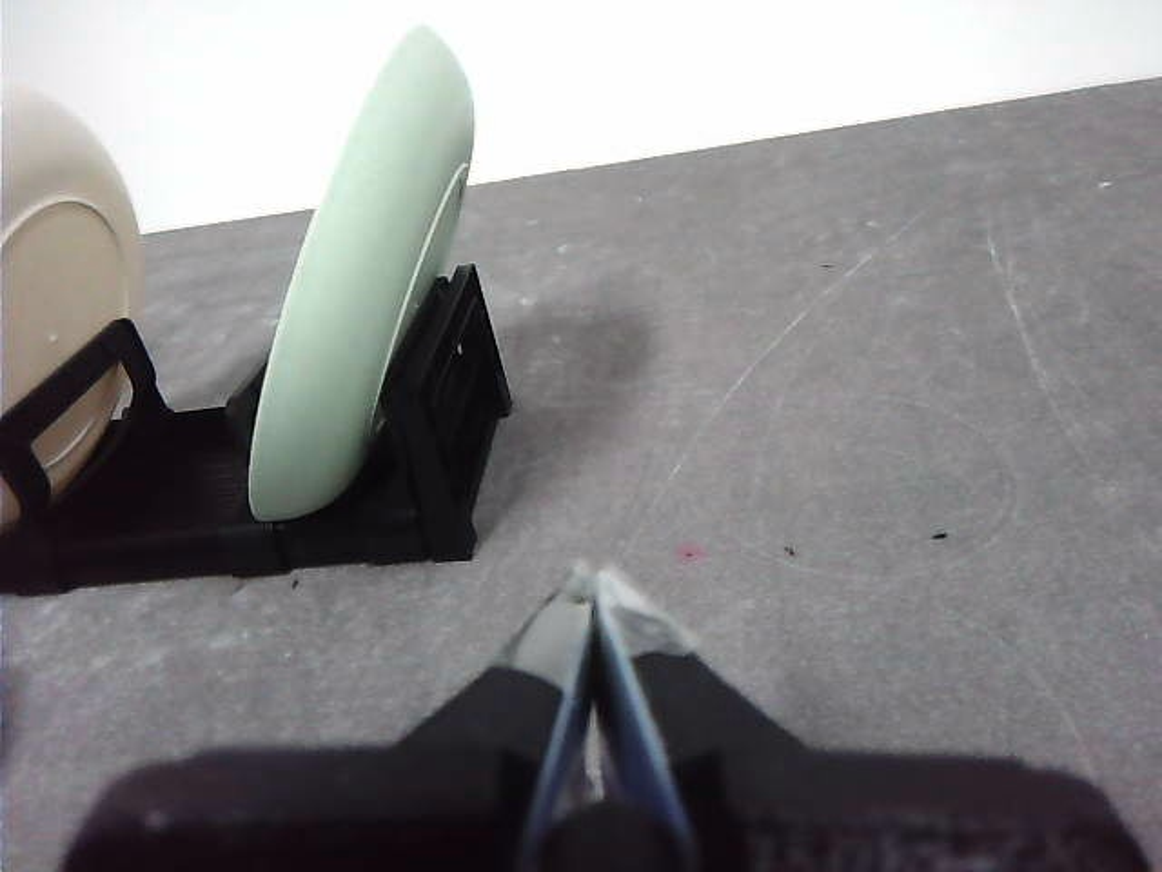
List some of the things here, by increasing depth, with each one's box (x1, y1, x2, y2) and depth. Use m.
green plate: [249, 29, 474, 521], 0.245 m
beige plate: [0, 85, 142, 494], 0.349 m

